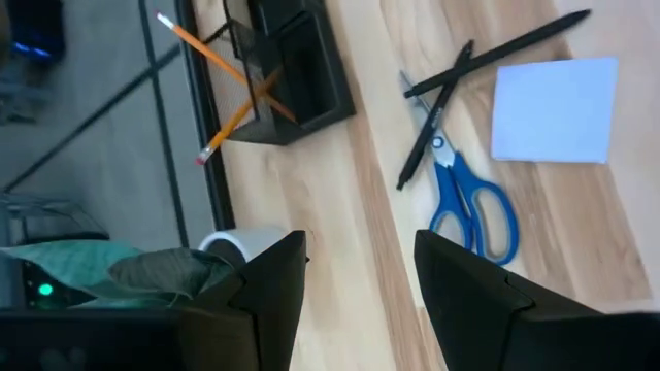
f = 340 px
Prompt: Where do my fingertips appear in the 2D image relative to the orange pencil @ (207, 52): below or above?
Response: below

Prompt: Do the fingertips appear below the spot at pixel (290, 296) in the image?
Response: no

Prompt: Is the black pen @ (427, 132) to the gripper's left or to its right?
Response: right

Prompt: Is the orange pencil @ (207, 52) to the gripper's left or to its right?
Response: left

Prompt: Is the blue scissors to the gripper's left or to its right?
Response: right

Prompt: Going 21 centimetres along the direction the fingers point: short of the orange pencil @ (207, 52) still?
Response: yes

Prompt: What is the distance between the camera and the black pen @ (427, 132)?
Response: 29.9 centimetres

